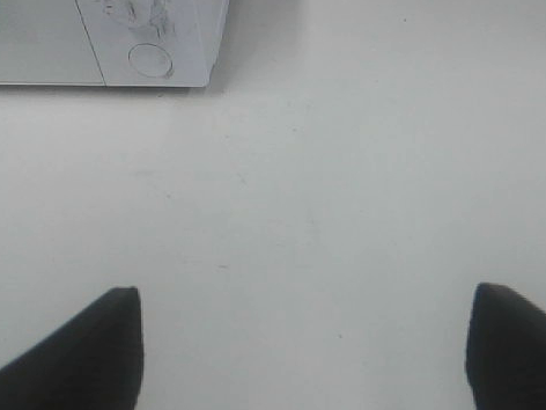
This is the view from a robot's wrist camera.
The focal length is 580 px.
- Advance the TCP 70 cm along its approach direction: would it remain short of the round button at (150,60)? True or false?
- False
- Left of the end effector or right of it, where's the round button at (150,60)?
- Left
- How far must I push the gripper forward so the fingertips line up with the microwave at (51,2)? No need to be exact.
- Roughly 38 cm
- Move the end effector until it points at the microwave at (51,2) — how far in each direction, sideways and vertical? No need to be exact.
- 19 cm to the left, then 4 cm up
